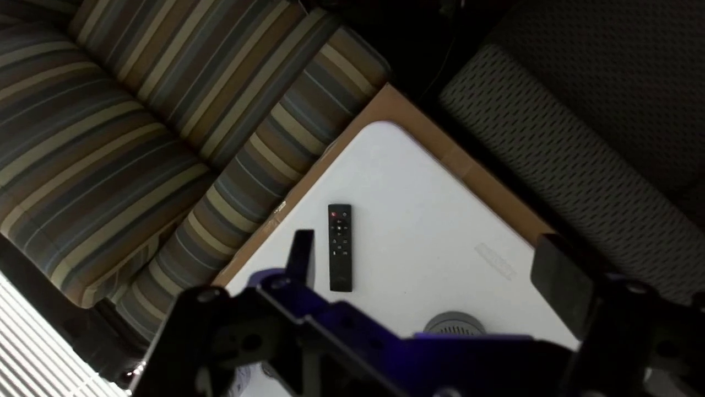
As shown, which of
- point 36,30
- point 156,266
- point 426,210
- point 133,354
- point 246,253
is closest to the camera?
point 426,210

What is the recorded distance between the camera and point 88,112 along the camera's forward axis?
84.5 cm

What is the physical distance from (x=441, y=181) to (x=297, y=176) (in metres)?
0.264

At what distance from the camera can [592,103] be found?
2.601ft

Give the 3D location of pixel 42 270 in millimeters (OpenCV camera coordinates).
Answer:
(-565, 127, 737)

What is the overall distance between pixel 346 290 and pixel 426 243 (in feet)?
0.517

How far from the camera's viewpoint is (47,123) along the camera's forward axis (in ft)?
2.628

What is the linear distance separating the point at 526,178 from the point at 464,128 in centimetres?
13.6

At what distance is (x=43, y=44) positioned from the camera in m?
0.880

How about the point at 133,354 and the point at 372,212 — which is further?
the point at 133,354

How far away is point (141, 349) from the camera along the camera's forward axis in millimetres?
1063

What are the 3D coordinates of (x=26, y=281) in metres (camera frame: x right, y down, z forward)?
(-0.876, 0.218, 1.088)

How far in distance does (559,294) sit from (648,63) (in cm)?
84.4

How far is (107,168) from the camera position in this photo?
807 mm

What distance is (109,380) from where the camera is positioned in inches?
42.90

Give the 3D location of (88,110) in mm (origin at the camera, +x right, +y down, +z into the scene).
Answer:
(-552, -189, 846)

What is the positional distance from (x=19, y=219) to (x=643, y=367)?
93.3cm

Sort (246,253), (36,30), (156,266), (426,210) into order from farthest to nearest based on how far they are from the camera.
1. (36,30)
2. (156,266)
3. (246,253)
4. (426,210)

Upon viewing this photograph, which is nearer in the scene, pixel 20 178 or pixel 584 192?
pixel 584 192

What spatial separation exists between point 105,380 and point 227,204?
71.7 centimetres

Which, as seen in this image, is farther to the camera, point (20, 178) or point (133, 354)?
point (133, 354)

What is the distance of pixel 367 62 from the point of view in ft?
2.278

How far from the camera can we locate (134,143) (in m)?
0.858
